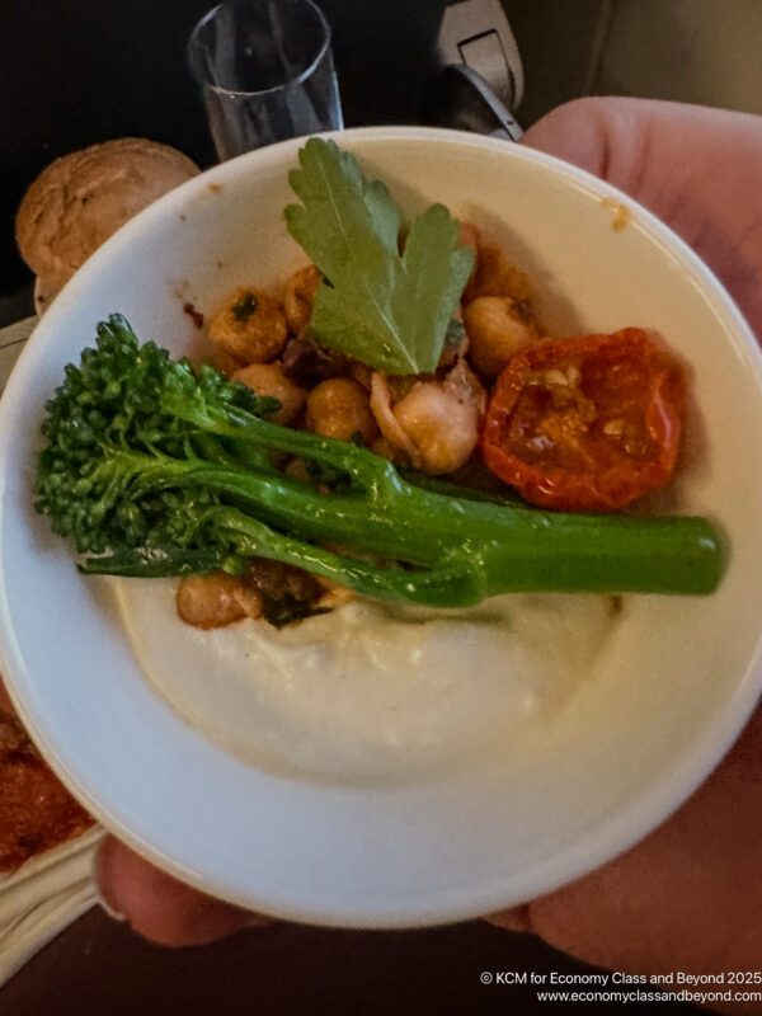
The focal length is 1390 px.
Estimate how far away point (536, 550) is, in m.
0.18
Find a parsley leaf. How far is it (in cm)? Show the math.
Location: (372, 264)
Edges: (309, 142), (433, 368)
Size in the image = √((433 − 309)² + (368 − 142)²) = 258 px
Actual size ≈ 3.6 cm
Depth = focal length × actual size / size in the image = 1390 × 3.6 / 258 = 19.4 cm
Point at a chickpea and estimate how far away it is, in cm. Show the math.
Location: (438, 426)
Edges: (418, 382), (459, 467)
Size in the image = √((459 − 418)² + (467 − 382)²) = 94 px
Actual size ≈ 1.3 cm
Depth = focal length × actual size / size in the image = 1390 × 1.3 / 94 = 19.2 cm
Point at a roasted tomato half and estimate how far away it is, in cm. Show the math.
Location: (586, 422)
Edges: (484, 457), (682, 386)
Size in the image = √((682 − 484)² + (457 − 386)²) = 210 px
Actual size ≈ 2.9 cm
Depth = focal length × actual size / size in the image = 1390 × 2.9 / 210 = 19.2 cm
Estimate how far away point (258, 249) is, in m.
0.20
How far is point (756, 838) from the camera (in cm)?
19.5
